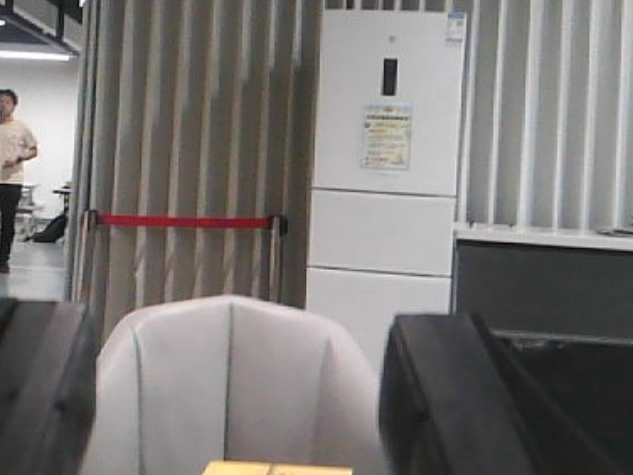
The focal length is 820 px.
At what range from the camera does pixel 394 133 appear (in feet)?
11.378

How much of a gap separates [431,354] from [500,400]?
0.011m

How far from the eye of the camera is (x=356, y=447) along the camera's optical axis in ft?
3.853

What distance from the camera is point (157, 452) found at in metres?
1.193

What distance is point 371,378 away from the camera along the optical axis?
123.4 centimetres

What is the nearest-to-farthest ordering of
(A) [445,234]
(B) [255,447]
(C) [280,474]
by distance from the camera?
(C) [280,474] < (B) [255,447] < (A) [445,234]

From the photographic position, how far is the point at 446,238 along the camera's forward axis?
3.503 m

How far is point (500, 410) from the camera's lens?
0.095 m

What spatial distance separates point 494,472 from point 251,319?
3.948 ft

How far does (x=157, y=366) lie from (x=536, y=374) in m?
0.564

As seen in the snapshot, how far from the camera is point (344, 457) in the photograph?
118.4 centimetres

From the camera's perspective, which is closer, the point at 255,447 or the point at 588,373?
the point at 588,373

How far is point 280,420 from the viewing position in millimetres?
1234

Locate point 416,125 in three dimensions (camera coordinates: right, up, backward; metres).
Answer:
(0.417, 0.468, -3.463)

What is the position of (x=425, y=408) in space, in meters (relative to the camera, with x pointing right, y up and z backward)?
(0.012, -0.019, -0.095)

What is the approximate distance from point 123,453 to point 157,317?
200mm

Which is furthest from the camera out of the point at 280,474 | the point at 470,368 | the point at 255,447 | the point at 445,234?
the point at 445,234

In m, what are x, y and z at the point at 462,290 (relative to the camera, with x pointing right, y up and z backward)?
(0.621, -0.223, -3.644)

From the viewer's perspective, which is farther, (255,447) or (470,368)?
(255,447)

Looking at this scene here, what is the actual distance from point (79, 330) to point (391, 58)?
11.270 feet

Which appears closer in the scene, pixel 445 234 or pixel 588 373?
pixel 588 373

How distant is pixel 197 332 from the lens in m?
1.250

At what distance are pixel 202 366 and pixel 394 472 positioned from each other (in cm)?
116.1
